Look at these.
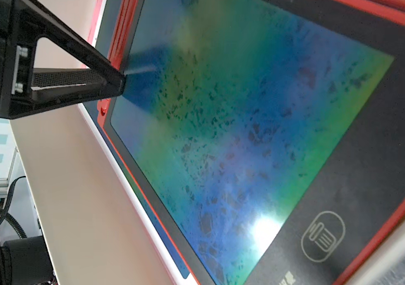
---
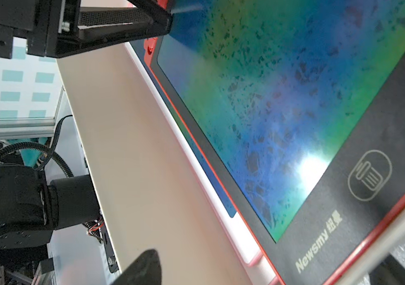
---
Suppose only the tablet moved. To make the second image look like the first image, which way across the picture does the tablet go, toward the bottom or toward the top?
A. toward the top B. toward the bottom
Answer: B
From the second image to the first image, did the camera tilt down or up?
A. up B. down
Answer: A
